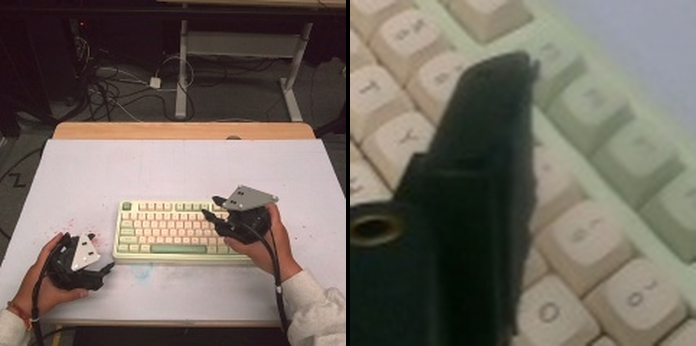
The range from the camera to the surface at (548, 58) is 19.8 centimetres.
Measured from the camera, the surface at (541, 287) is 16.6 centimetres away.
The difference in camera distance, the surface at (690, 311) minus the surface at (371, 261), is 9.9 centimetres.
The depth of the surface at (384, 124) is 18.7 centimetres.
From the lens, the surface at (351, 201) is about 17.5 centimetres away.
